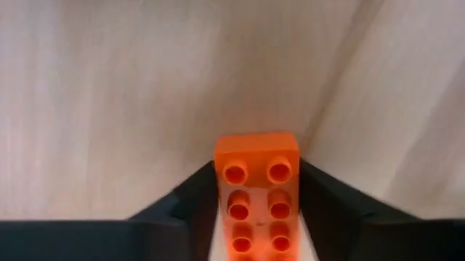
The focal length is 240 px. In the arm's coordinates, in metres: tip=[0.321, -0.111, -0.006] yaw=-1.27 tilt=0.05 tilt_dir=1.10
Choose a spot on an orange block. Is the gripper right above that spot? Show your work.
Orange block: at (256, 196)
Where the gripper would land: (256, 173)
Offset right in the image ~ -0.001 m
Offset up in the image ~ 0.000 m
Image right, in the arm's axes = (cos(yaw), sin(yaw)) = (cos(-1.27), sin(-1.27)) = (0.296, -0.955)
Image up, in the arm's axes = (-sin(yaw), cos(yaw)) = (0.955, 0.296)
Move = offset right * image right + offset up * image up = -0.001 * (0.296, -0.955) + 0.000 * (0.955, 0.296) = (0.000, 0.001) m
New position = tip + move = (0.321, -0.111) + (0.000, 0.001) = (0.321, -0.110) m
Distance to move = sqrt(0.000**2 + 0.001**2) = 0.001 m
Lined up (within 0.02 m)? 0.001 < 0.02, so yes
